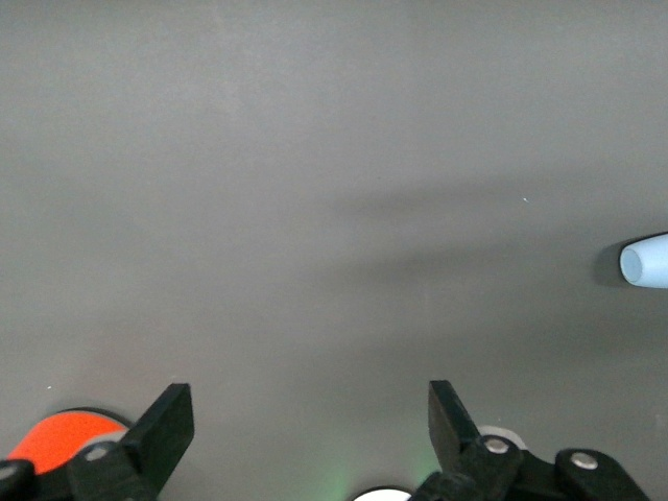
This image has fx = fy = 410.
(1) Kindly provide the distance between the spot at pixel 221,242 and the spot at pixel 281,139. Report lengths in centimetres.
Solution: 15.5 centimetres
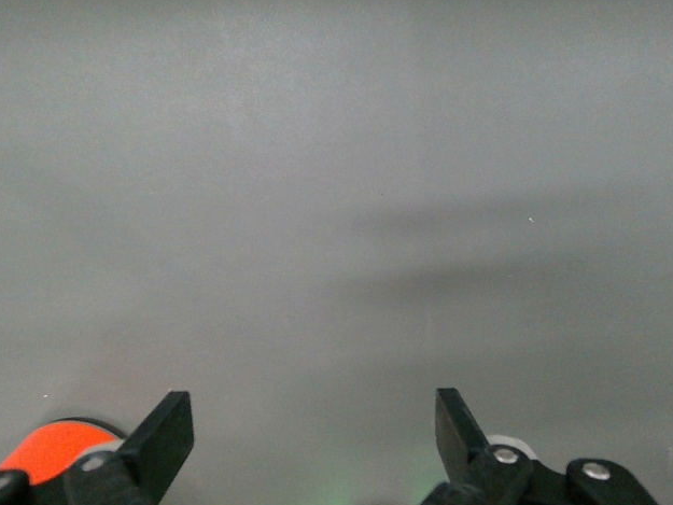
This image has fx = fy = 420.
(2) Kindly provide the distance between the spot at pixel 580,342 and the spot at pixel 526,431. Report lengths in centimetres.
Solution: 15.9 centimetres
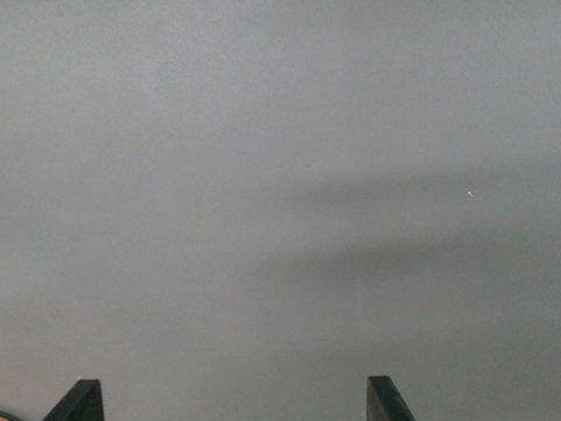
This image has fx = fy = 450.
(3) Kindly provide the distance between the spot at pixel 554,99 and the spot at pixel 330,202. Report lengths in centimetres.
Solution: 26.9 centimetres
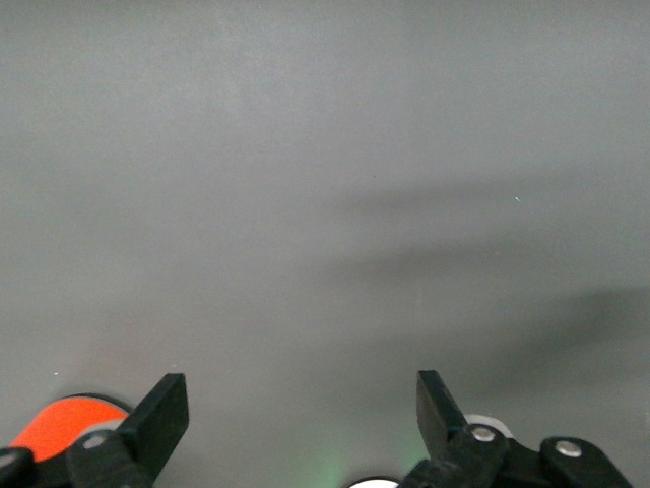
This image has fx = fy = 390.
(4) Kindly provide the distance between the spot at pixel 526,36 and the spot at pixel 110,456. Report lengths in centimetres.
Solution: 54.8 centimetres
